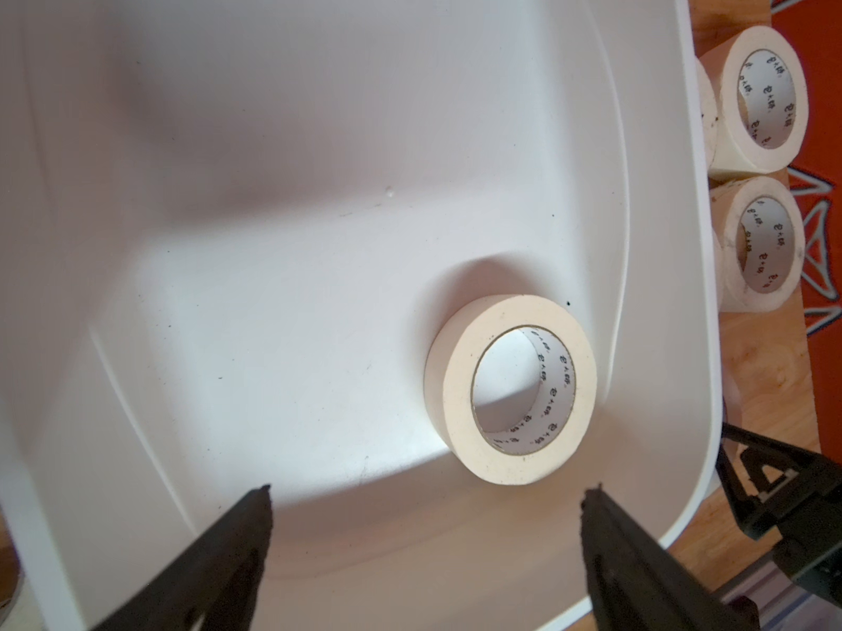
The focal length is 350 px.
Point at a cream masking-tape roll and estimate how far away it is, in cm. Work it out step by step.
Location: (515, 454)
Edge pixels: (510, 295), (510, 484)
Size in the image = 484 - 295 = 189 px
True size ≈ 11.4 cm
Depth = focal length × true size / size in the image = 350 × 11.4 / 189 = 21.1 cm
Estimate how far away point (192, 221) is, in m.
0.200
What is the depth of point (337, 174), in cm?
22.5
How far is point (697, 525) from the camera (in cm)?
34.5
